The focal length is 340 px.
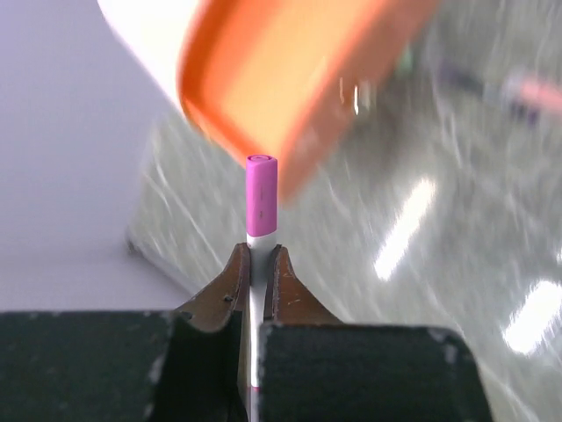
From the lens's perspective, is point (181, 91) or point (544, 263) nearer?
point (181, 91)

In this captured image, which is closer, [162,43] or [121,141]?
[162,43]

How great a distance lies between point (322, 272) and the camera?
1.571ft

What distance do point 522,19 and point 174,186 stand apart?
1.778 ft

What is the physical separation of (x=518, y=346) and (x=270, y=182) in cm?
38.8

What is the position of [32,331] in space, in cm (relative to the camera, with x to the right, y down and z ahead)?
(-2.4, 1.1, 3.3)

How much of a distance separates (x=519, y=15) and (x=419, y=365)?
0.465m

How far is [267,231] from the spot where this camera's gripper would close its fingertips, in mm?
22

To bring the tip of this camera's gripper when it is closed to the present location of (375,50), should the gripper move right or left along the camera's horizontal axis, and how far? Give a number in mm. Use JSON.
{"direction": "right", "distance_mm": 66}

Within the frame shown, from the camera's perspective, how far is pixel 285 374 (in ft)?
0.100

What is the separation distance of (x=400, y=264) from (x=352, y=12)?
287 millimetres

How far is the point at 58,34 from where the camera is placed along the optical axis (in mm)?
453

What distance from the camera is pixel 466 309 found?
39.0 centimetres

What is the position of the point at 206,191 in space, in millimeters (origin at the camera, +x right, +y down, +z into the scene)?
(-124, -37, 583)

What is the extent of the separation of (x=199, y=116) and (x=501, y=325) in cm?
38.6

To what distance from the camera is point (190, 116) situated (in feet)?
1.024

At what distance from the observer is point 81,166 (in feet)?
1.829

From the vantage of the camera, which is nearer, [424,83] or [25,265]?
[424,83]

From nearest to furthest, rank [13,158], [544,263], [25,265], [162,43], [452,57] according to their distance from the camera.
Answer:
[162,43], [544,263], [452,57], [13,158], [25,265]

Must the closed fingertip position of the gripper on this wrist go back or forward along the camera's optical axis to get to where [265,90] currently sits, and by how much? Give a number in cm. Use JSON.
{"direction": "forward", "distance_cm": 16.0}

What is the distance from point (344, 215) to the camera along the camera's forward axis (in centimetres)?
46.2

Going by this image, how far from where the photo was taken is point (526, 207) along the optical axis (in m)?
0.360

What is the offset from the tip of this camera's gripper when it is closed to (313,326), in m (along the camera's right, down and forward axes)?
(0.009, -0.007, -0.116)

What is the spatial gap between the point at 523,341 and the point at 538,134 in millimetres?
220

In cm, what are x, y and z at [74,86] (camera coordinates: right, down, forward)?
(-30.0, -18.4, 49.5)

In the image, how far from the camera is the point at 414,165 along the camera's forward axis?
0.415 meters

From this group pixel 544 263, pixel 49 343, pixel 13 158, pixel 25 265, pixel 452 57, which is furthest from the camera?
pixel 25 265
